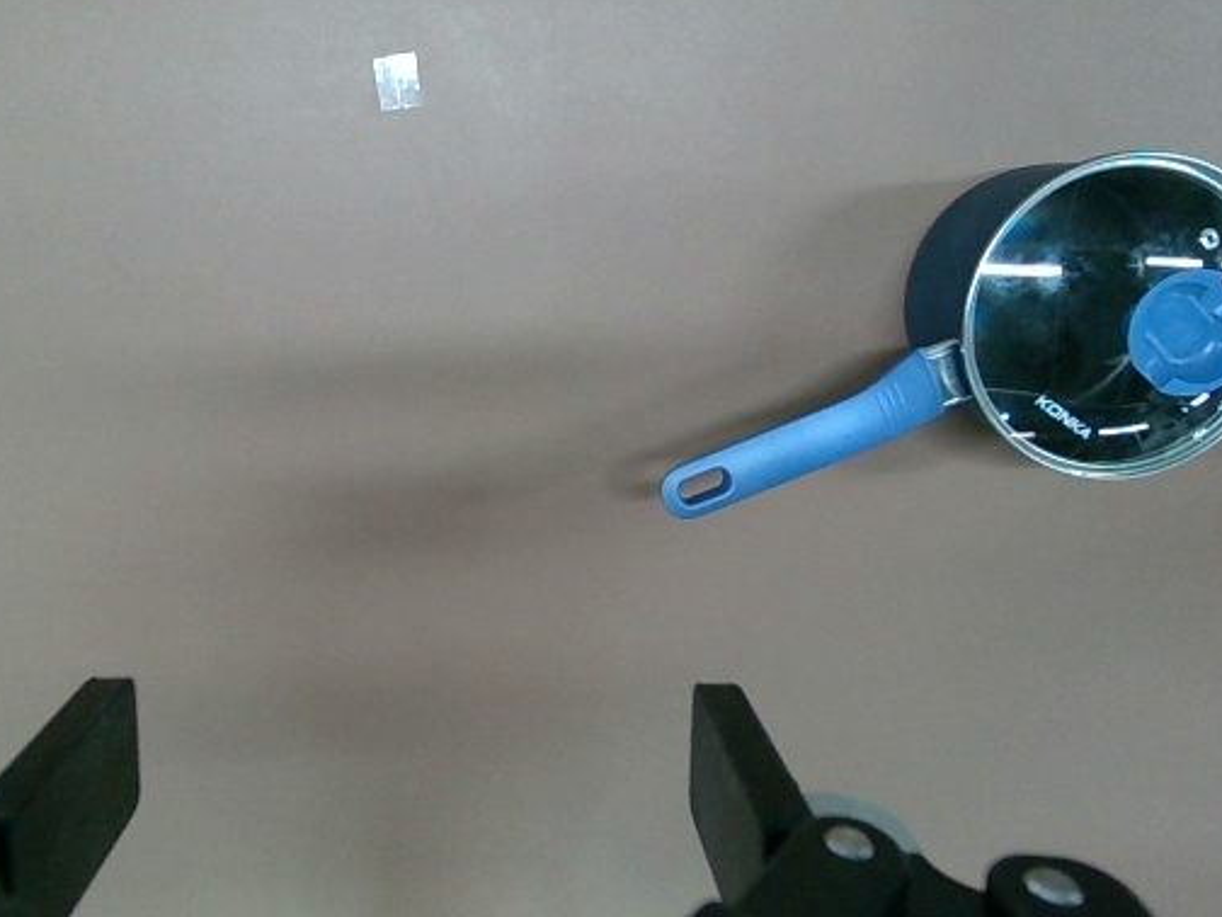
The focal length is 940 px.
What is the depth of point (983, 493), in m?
0.586
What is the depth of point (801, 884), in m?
0.098
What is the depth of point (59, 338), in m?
0.566
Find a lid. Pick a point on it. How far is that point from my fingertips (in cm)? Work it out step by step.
Where the fingertips would meet: at (419, 700), depth ~ 16.4 cm
Lid: at (1104, 345), depth ~ 49.4 cm
Forward = object depth - fingertip depth = 49.4 - 16.4 = 33.0 cm
Right of the fingertips ~ 34.2 cm
Down from the fingertips ~ -6.2 cm
Straight-line distance = sqrt(forward**2 + right**2 + down**2) = sqrt(33.0**2 + 34.2**2 + (-6.2)**2) = 47.9 cm
